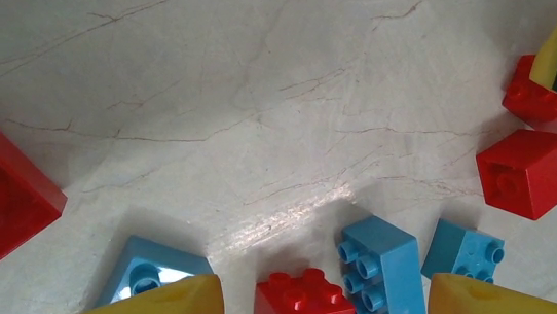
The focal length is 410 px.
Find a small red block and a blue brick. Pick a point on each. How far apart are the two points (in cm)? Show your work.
Small red block: at (527, 172), depth: about 19.7 cm
Blue brick: at (458, 250), depth: about 20.1 cm
Offset across the image: about 5.1 cm
Depth offset = 20.1 - 19.7 = 0.4 cm
Total distance = sqrt(offset across the image^2 + depth offset^2) = sqrt(5.1^2 + 0.4^2) = 5.1 cm
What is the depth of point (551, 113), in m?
0.210
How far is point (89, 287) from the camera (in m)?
0.143
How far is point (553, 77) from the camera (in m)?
0.176
